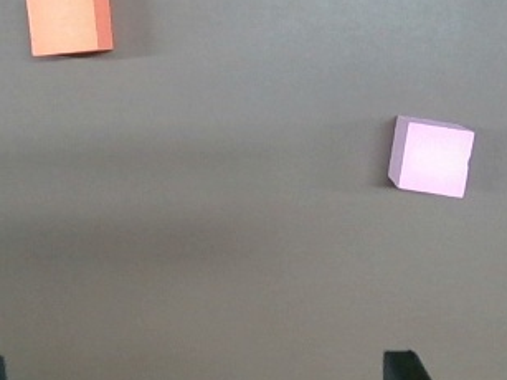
- If the orange block seen at (68,19) and the pink block seen at (431,151) are sorted by x with reverse=True, which ends up last, the orange block seen at (68,19) or the pink block seen at (431,151)?
= the orange block
- Suppose a gust pushed the orange block seen at (68,19) leftward in the camera's view. Would that bring it nearer to the pink block seen at (431,151) side to side?
= no
